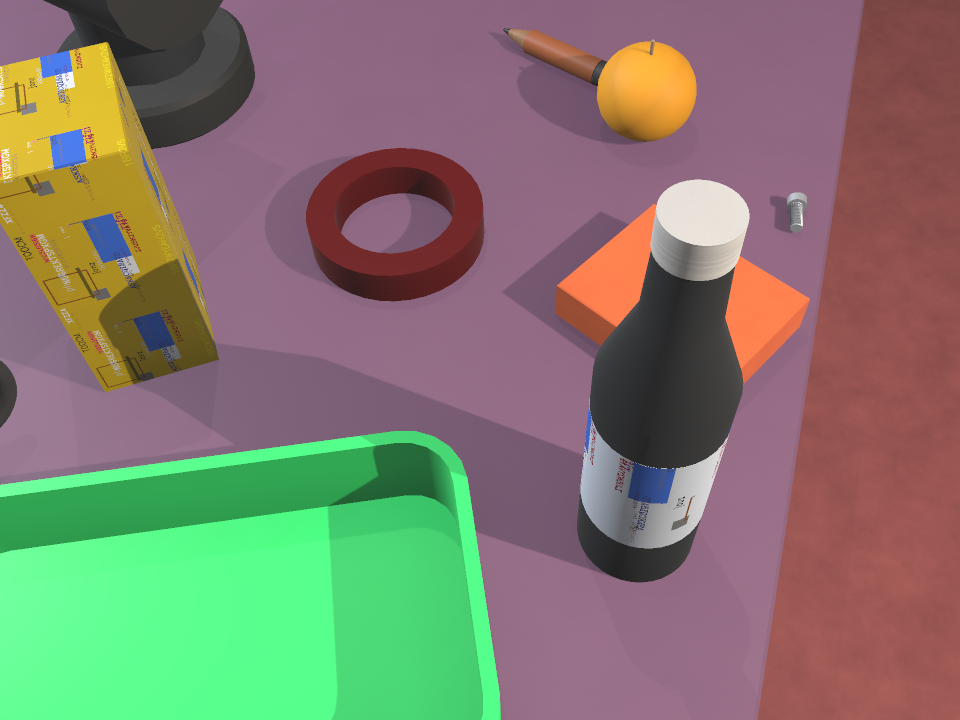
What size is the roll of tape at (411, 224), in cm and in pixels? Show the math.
Physical span: about 11.0 cm
Edge pixels: (307, 224), (483, 224)
Span in the image = 483 - 307 = 176 px
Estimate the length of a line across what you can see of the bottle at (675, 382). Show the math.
Physical span: about 5.8 cm
Edge pixels: (595, 357), (738, 403)
Span in the image = sqrt((738 - 595)^2 + (403 - 357)^2) = 150 px
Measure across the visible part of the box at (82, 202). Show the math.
Physical span: about 18.3 cm
Edge pixels: (25, 61), (153, 378)
Span in the image = sqrt((153 - 25)^2 + (378 - 61)^2) = 342 px
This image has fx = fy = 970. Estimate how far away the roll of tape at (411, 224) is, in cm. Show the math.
Distance from the camera = focal length * physical span / span in the image = 970 * 11.0 / 176 = 60.6 cm
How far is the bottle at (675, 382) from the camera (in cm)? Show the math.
Distance from the camera = focal length * physical span / span in the image = 970 * 5.8 / 150 = 37.5 cm
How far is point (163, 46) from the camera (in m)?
0.63
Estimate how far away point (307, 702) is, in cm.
45.2
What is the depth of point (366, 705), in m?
0.45
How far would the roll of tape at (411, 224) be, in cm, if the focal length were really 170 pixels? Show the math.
Distance from the camera = focal length * physical span / span in the image = 170 * 11.0 / 176 = 10.6 cm
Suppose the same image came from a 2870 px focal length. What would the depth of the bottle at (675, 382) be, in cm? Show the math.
Distance from the camera = focal length * physical span / span in the image = 2870 * 5.8 / 150 = 111.0 cm
